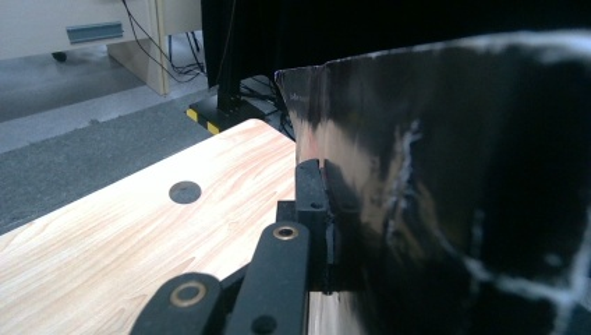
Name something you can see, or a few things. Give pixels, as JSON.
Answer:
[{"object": "magazine", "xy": [446, 203]}]

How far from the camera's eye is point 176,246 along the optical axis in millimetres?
418

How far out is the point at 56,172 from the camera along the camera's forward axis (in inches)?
46.24

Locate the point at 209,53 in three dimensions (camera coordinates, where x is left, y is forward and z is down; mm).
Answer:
(410, 1432, -540)

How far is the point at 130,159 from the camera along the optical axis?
1299mm

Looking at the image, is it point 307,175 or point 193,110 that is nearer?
point 307,175

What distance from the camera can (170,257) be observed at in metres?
0.404

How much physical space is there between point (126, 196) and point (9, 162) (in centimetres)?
110.6

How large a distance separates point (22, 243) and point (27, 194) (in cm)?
94.2

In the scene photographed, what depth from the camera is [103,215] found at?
42.8cm

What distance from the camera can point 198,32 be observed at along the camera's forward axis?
199.2cm

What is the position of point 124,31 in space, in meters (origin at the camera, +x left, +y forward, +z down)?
(0.775, 1.357, -0.616)

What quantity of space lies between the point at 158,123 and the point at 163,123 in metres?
0.026

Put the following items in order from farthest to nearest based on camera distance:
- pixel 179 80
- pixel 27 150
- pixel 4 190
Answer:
pixel 179 80
pixel 27 150
pixel 4 190

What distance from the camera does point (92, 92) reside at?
1582mm

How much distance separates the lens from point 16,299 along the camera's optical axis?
0.335 m

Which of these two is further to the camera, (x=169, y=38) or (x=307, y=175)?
(x=169, y=38)

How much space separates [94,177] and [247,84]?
1037mm
